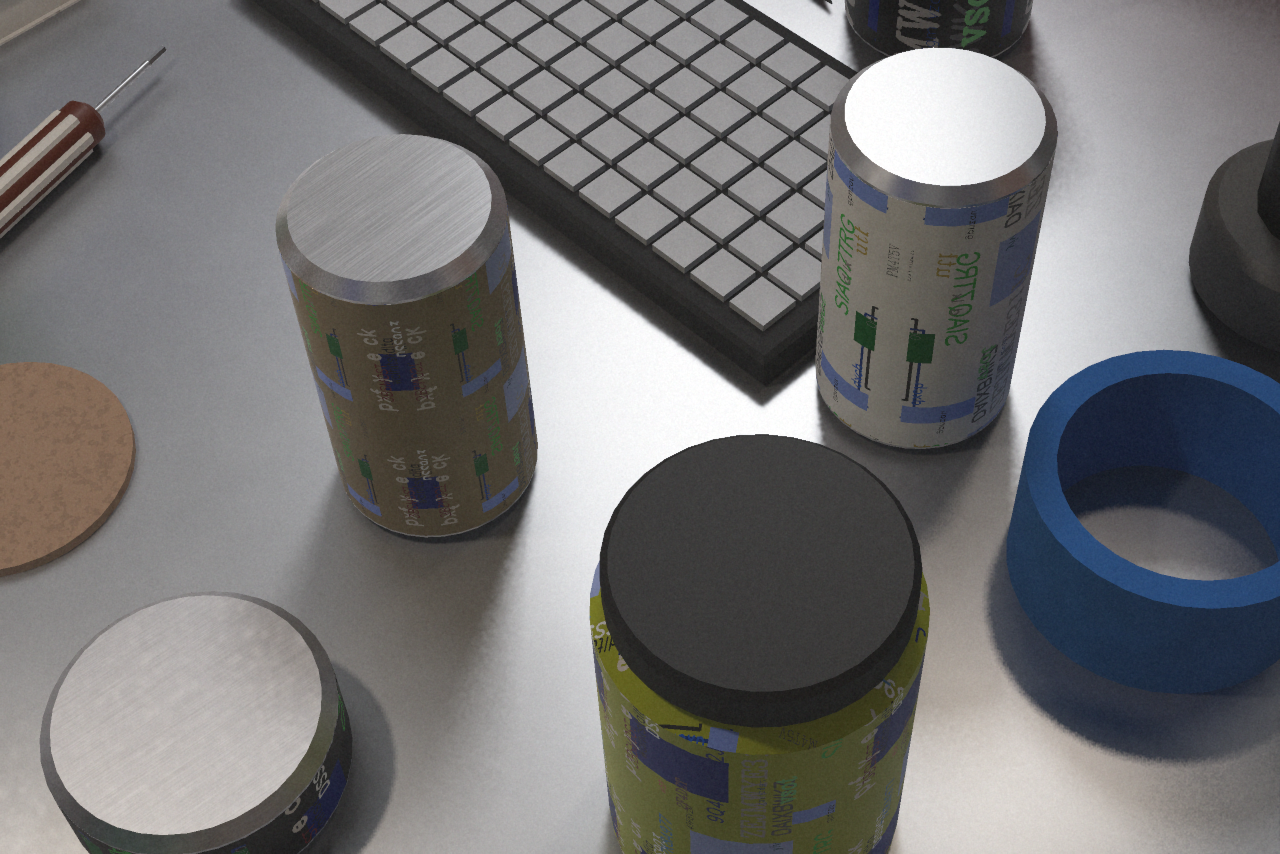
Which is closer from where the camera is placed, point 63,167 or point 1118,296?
point 1118,296

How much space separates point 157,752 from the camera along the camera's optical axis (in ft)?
1.738

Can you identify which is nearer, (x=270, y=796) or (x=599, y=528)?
(x=270, y=796)

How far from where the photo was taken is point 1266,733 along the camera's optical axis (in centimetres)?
56.0

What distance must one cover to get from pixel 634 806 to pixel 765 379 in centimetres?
19.2

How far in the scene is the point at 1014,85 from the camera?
55.7cm

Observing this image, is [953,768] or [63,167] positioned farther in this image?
[63,167]

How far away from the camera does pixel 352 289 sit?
0.519 m

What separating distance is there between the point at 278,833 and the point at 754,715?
0.165m

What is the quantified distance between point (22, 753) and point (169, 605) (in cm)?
6.7

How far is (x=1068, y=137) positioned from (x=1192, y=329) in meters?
0.101

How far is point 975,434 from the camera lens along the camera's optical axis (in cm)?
63.2

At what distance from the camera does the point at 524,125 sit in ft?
2.323

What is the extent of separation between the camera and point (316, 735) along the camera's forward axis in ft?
1.745

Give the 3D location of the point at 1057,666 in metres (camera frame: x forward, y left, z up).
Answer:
(0.577, -0.127, -0.073)

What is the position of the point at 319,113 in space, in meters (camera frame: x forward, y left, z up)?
(0.738, 0.125, 0.122)

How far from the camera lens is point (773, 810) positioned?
46.4cm

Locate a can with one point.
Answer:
(413, 330)
